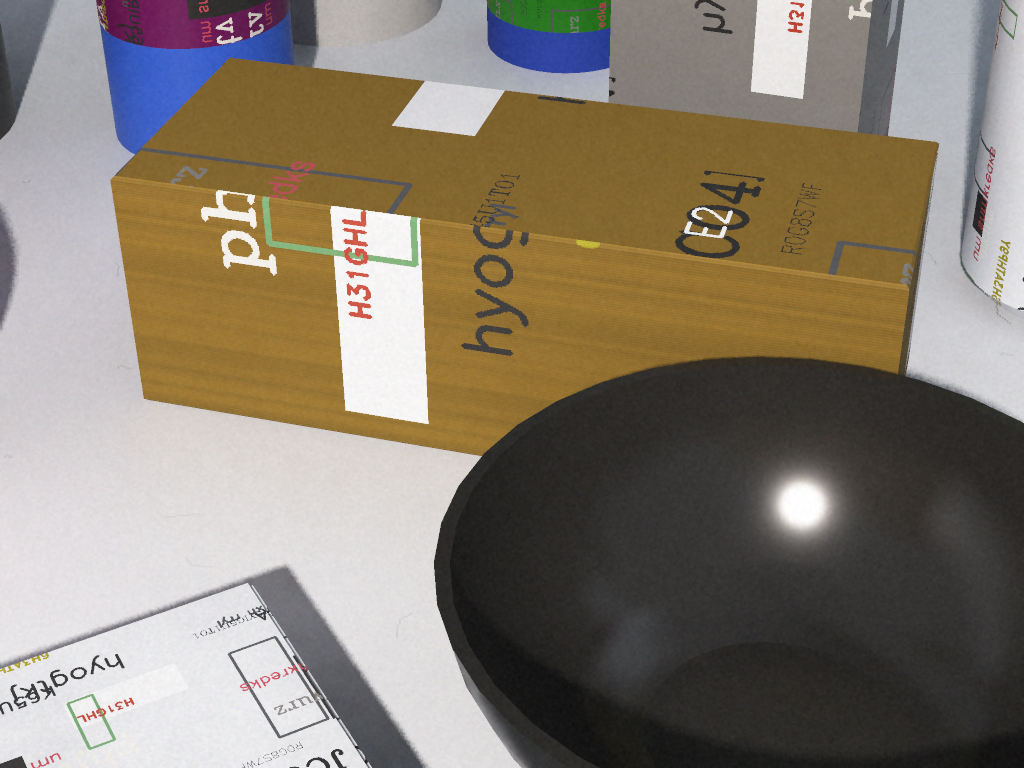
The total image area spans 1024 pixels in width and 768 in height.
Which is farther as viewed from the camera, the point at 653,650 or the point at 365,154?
the point at 365,154

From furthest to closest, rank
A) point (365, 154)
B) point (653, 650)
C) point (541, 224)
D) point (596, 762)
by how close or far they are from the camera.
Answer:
point (365, 154)
point (541, 224)
point (653, 650)
point (596, 762)

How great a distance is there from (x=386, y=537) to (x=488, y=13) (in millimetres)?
273

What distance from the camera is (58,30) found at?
0.658 metres

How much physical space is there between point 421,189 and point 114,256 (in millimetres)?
141

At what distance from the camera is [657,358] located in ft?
1.356

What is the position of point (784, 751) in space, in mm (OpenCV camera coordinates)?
(54, 73, 359)

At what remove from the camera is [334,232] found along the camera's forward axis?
419 millimetres

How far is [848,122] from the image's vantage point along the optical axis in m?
0.502

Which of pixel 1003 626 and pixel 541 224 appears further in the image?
pixel 541 224

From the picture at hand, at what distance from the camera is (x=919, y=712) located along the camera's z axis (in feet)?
1.202

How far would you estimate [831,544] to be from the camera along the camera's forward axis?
15.46 inches

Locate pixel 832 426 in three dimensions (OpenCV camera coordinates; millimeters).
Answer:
(70, 9, 392)

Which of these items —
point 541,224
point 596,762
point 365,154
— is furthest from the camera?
point 365,154

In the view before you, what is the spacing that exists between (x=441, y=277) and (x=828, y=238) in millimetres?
89

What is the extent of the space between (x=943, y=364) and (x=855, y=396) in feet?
0.319

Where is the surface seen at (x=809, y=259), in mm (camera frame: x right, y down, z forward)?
(65, -27, 395)

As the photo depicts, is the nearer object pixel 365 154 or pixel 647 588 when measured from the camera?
pixel 647 588

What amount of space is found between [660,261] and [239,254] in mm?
103

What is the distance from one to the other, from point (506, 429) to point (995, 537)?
12.1 centimetres

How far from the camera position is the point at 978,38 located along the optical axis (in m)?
0.645

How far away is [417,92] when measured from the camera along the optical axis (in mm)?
464

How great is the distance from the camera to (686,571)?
1.286ft
